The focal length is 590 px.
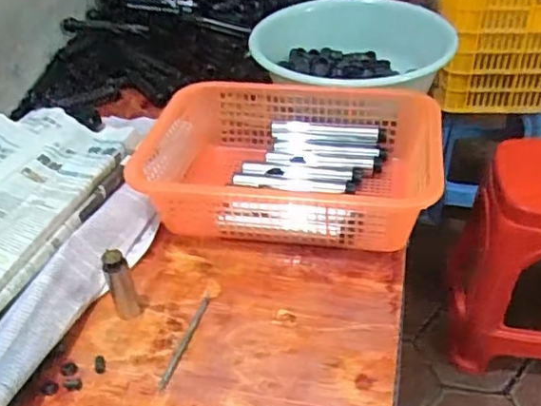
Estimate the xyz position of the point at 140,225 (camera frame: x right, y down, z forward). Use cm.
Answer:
(-14.9, 2.7, 68.0)

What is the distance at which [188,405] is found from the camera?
501 millimetres

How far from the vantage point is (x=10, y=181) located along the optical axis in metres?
0.69

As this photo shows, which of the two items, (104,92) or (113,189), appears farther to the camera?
(104,92)

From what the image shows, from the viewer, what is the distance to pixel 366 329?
55.8 centimetres

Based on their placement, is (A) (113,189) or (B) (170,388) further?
(A) (113,189)

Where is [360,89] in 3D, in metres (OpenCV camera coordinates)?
(0.115, -0.142, 0.747)

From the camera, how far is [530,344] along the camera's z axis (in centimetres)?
117.0

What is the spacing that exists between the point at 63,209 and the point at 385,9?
1.971 feet

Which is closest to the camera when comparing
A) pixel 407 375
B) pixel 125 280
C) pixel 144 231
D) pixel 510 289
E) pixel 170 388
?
pixel 170 388

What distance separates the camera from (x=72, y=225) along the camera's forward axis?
0.62 m

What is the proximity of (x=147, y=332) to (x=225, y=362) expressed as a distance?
0.09 meters

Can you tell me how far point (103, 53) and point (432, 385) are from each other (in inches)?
35.99

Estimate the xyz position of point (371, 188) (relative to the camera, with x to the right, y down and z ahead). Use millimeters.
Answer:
(124, -17, 716)

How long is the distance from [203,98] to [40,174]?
0.22 metres

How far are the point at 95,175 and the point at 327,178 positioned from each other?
27.0cm

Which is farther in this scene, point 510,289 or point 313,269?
point 510,289

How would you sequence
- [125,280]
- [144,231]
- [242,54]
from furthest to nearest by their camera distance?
[242,54] → [144,231] → [125,280]

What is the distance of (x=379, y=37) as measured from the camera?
3.356 ft

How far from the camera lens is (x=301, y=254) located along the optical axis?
2.114 feet

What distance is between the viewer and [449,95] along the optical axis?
1.25 meters

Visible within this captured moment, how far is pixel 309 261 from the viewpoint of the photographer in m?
0.64

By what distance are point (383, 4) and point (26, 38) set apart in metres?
0.55
